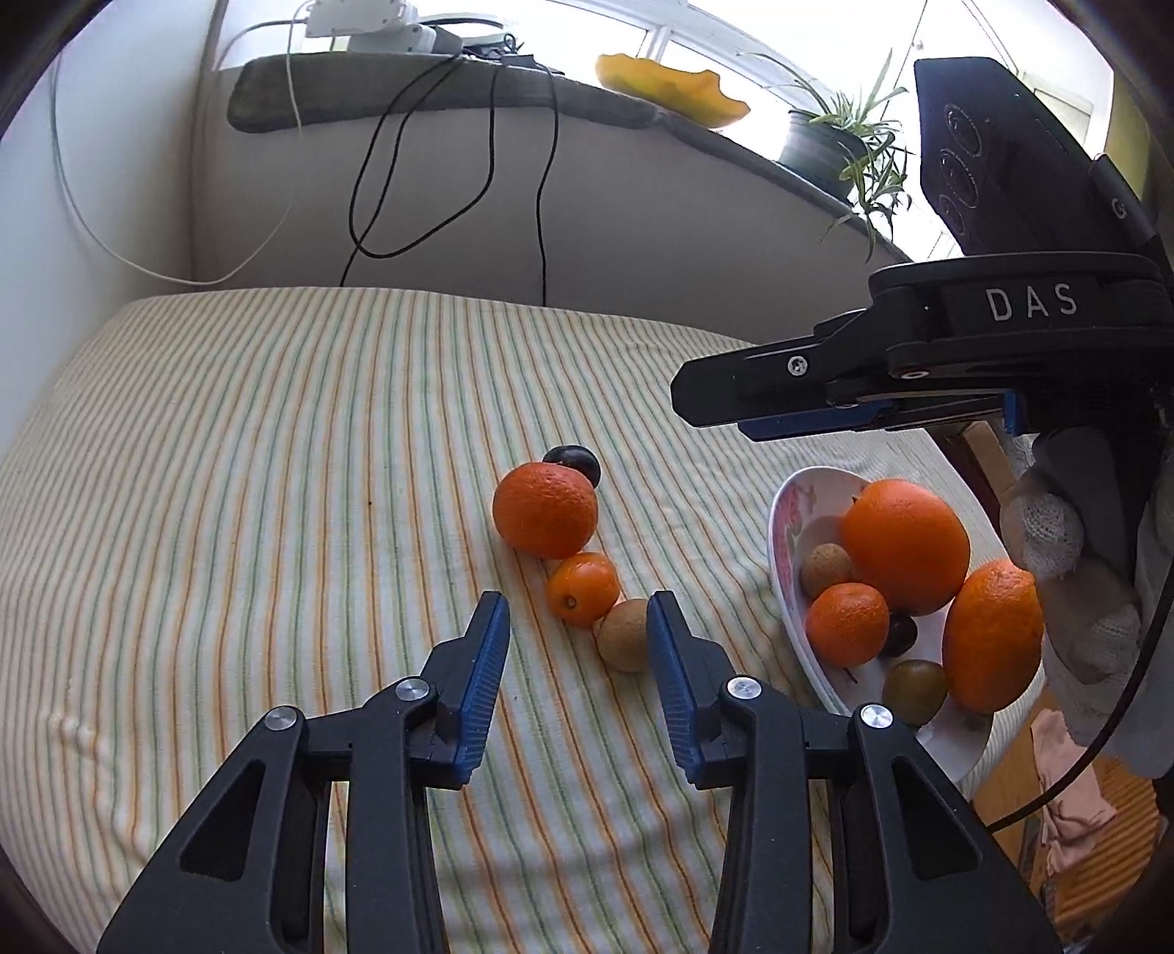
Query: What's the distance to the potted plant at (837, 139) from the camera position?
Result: About 38.7cm from the camera.
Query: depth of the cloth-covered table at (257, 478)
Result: It's 15.4cm away.
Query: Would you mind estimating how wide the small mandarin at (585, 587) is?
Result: Looks like 2.3cm.
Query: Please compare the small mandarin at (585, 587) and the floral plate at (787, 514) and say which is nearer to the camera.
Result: The nearer one is the small mandarin.
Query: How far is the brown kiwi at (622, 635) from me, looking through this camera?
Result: The brown kiwi at (622, 635) sits about 13.8cm away.
